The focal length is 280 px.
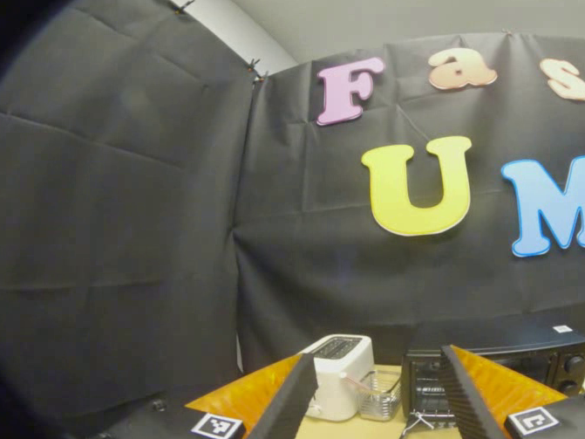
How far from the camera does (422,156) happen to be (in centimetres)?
78.0

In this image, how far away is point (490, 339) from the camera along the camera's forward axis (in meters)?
0.366

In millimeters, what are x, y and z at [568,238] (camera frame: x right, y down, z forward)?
(730, 54, 472)

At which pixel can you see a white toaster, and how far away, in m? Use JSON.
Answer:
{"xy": [339, 362], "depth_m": 0.476}

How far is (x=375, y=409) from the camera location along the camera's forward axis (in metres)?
0.443

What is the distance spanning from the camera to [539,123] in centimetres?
57.2

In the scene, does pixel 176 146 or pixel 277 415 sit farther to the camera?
pixel 176 146

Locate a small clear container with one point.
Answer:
(380, 401)

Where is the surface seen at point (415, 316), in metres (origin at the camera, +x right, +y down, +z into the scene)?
(0.339, 0.320, 0.697)

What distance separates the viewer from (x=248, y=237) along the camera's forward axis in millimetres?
1037

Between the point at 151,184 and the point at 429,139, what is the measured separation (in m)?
0.897

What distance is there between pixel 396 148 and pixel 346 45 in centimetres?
228.3

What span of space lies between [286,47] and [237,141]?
2169mm

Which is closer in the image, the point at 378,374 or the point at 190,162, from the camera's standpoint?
the point at 378,374

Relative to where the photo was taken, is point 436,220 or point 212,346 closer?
point 436,220

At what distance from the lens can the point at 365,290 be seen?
0.798m

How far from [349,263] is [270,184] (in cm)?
45.3

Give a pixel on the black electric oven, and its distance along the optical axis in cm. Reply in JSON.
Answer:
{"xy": [499, 354], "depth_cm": 30.9}

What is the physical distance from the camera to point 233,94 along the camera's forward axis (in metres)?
1.171

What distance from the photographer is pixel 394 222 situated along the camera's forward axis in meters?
0.777
